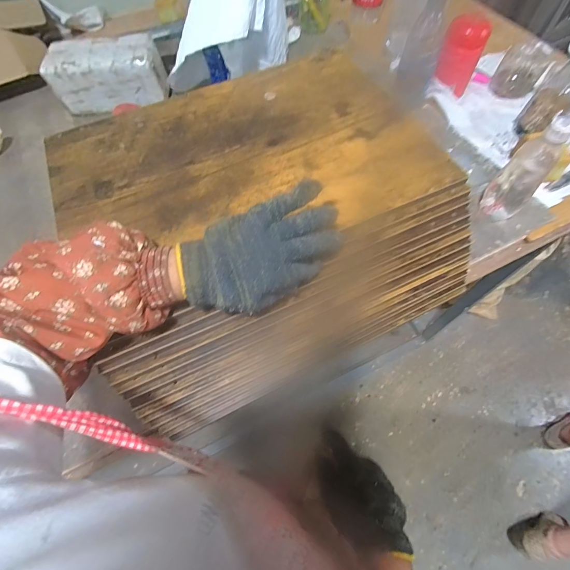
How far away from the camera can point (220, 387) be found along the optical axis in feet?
1.311

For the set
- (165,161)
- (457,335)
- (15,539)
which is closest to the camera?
(15,539)

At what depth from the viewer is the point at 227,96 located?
471mm

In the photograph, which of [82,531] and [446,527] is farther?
[446,527]

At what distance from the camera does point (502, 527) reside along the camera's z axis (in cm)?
103.7

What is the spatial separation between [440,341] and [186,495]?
51.02 inches

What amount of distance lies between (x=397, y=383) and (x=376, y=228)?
1049mm

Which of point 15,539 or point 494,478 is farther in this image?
point 494,478

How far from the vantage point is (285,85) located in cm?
47.7

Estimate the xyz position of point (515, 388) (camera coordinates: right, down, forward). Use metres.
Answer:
(0.892, 0.402, 1.228)

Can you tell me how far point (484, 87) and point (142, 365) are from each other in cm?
90.5

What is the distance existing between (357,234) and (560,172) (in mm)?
495

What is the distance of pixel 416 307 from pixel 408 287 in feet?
0.144

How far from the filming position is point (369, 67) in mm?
816

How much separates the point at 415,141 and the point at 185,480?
45.7cm

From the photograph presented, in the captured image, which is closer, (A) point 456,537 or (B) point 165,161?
(B) point 165,161

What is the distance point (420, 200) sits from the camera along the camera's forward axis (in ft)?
1.238

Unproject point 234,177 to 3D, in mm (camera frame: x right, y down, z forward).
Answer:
(-63, -136, 400)

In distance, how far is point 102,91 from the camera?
0.692m

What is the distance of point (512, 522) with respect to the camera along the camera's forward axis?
3.401ft

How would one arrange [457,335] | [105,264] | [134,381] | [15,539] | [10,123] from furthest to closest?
[457,335] > [10,123] > [134,381] > [105,264] > [15,539]

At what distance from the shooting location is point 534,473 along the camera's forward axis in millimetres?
1096

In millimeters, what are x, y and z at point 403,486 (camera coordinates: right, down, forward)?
(412, 699, 1098)
